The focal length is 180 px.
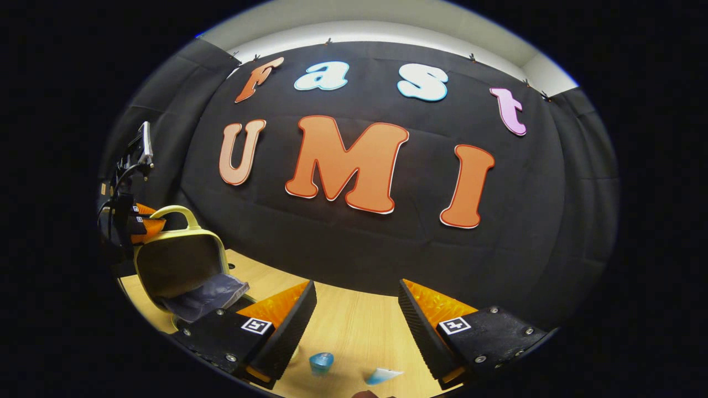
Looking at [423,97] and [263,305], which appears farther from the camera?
[423,97]

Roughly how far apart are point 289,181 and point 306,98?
1.193ft

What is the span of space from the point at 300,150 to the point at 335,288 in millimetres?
589

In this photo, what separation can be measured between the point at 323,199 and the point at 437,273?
497 mm

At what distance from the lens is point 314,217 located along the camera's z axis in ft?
1.868

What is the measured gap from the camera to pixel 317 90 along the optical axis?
0.537 m

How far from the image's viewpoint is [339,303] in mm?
536

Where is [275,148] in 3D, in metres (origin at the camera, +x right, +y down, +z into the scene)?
(-0.289, -0.220, 0.559)

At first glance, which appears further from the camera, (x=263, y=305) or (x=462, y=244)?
(x=462, y=244)

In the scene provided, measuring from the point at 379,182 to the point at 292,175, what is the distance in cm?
28.6

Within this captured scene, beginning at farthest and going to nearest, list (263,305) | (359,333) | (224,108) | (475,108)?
(224,108) > (475,108) > (359,333) > (263,305)

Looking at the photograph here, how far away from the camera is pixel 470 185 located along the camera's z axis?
0.483 meters

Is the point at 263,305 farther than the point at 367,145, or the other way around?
the point at 367,145

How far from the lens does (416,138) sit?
0.491m

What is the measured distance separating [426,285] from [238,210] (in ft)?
2.650

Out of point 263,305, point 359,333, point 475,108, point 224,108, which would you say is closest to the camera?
point 263,305

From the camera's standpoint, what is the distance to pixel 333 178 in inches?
21.08

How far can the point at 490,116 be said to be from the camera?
43.3cm

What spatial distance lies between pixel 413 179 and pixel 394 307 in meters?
0.518

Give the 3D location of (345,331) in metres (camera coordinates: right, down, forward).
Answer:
(-0.033, 0.421, 0.389)

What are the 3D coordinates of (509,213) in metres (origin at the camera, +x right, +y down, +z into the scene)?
(0.554, 0.039, 0.472)

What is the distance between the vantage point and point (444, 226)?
0.515 meters

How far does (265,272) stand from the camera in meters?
0.609
